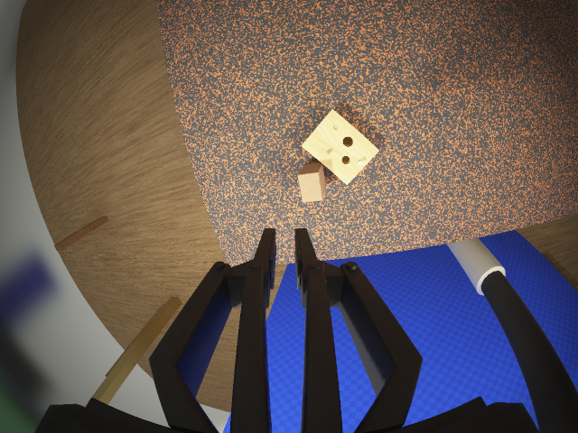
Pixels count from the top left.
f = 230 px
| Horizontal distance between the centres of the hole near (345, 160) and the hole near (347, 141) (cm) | 3 |
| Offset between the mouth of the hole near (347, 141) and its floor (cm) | 3 |
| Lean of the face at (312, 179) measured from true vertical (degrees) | 90 |
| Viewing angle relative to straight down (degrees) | 27 |
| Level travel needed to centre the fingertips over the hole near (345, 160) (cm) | 4 |
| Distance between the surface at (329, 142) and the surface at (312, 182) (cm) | 7 |
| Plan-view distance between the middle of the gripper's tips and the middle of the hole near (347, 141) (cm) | 6 |
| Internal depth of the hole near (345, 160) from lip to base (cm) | 2 |
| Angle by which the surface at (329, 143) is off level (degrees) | 0 |
